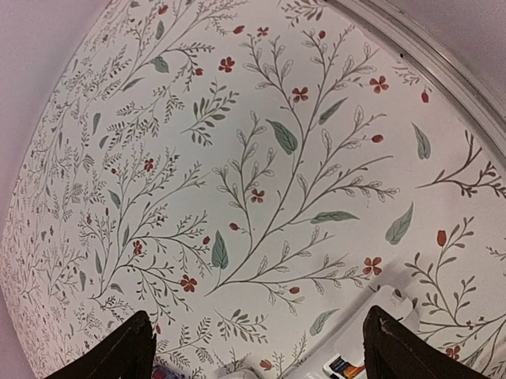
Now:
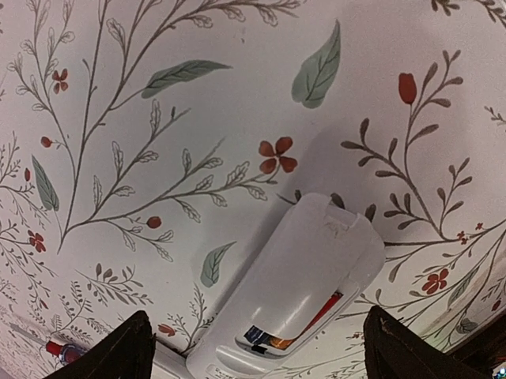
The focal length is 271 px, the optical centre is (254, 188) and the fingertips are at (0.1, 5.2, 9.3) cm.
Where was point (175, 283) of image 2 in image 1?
[291, 330]
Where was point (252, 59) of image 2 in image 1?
[370, 217]
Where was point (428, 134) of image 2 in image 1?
[450, 262]
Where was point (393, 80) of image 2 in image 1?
[435, 233]
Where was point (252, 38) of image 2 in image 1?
[372, 206]
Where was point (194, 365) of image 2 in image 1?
out of view
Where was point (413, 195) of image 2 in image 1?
[439, 295]
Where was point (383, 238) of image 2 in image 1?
[419, 317]
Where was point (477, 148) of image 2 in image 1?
[479, 270]
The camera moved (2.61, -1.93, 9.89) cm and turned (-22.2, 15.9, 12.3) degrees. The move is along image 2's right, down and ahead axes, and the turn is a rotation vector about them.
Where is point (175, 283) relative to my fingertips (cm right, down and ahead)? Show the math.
Same point in image 1: (291, 330)
Lens distortion: too large to triangulate
Depth by eye ≈ 12.8 cm
Right of the camera ≈ -4.0 cm
Down from the camera ≈ 4.9 cm
Offset = (right, down, depth) - fingertips = (-4.0, 4.9, 12.8) - (0.1, 5.2, 9.3) = (-4.1, -0.3, 3.5) cm
If I closed now, would that point be between the fingertips? no
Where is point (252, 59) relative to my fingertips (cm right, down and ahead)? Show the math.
Same point in image 1: (370, 217)
Lens distortion: too large to triangulate
Depth by eye ≈ 8.4 cm
Right of the camera ≈ -0.1 cm
Down from the camera ≈ -4.3 cm
Offset = (right, down, depth) - fingertips = (-0.1, -4.3, 8.4) - (0.1, 5.2, 9.3) = (-0.2, -9.5, -0.9) cm
If I closed now, would that point be between the fingertips? no
